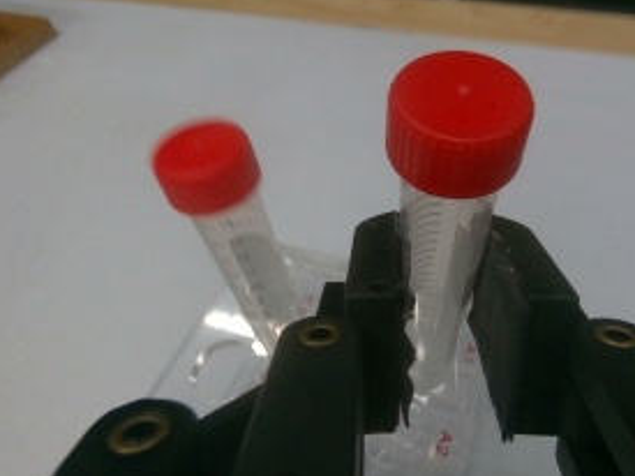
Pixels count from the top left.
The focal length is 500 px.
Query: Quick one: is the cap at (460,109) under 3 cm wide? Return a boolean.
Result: True
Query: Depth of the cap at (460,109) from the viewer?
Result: Looks like 5.5 cm.
